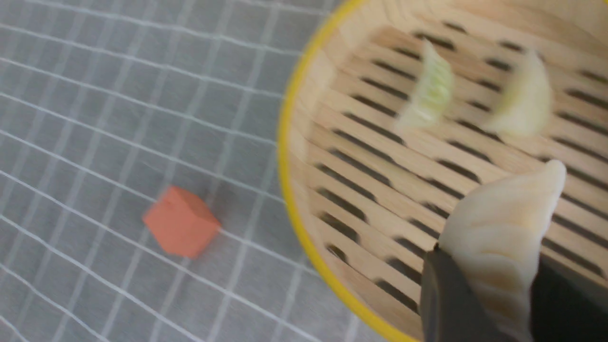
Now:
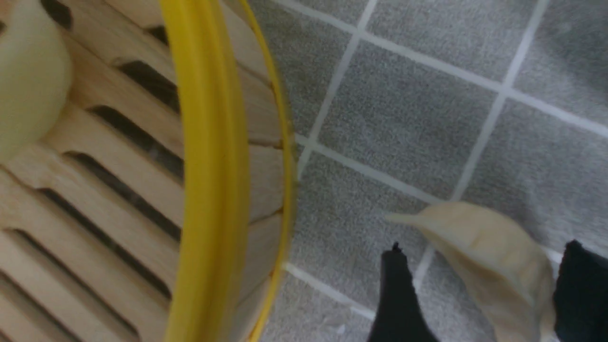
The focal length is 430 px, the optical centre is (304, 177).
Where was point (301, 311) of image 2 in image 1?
out of view
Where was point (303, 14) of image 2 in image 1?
out of view
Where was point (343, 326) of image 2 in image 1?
out of view
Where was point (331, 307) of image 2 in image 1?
out of view
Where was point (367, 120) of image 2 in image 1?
out of view
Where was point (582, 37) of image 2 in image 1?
out of view
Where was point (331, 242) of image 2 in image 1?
out of view
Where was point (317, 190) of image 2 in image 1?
out of view
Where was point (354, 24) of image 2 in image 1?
out of view
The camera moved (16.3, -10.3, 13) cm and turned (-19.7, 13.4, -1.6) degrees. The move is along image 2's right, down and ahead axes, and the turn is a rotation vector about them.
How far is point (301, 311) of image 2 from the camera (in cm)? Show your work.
Same point in image 1: out of view, so can't triangulate
Estimated depth ≈ 13.8 cm
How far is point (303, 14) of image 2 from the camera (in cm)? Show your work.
Same point in image 1: out of view, so can't triangulate
Estimated depth ≈ 14.2 cm
